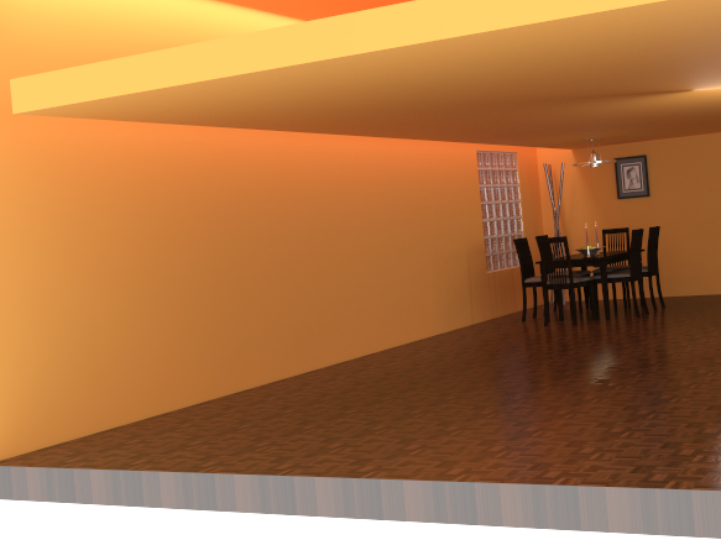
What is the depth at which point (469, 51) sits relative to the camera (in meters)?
4.52

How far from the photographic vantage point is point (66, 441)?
6.11 m

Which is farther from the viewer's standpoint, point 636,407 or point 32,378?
point 32,378

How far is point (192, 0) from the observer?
7.25 metres

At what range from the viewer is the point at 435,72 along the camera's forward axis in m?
5.07

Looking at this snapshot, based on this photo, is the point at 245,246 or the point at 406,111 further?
the point at 245,246

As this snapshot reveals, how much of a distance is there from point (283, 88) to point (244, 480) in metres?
1.82

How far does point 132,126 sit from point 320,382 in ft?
7.04

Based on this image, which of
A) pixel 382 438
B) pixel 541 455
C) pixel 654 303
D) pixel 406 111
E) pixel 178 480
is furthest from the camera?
pixel 654 303

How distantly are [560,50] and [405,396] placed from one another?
8.58ft

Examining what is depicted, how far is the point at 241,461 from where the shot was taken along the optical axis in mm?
5100

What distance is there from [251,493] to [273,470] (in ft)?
0.45

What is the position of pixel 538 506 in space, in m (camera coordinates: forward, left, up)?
(4.12, -0.67, -0.89)

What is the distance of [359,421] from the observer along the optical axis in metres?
5.84

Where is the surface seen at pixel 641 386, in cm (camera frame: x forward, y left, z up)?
(611, -158, -65)

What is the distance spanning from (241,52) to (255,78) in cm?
18

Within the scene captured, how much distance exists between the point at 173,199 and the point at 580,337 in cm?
355

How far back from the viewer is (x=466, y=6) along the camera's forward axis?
412cm

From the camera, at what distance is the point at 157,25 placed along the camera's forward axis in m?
6.94

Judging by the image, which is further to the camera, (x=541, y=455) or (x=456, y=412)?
(x=456, y=412)

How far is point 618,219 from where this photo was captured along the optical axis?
39.4 ft

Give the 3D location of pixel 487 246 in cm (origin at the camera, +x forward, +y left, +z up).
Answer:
(1115, -130, 24)

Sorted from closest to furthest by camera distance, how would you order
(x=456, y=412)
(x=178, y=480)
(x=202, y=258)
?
(x=178, y=480) → (x=456, y=412) → (x=202, y=258)
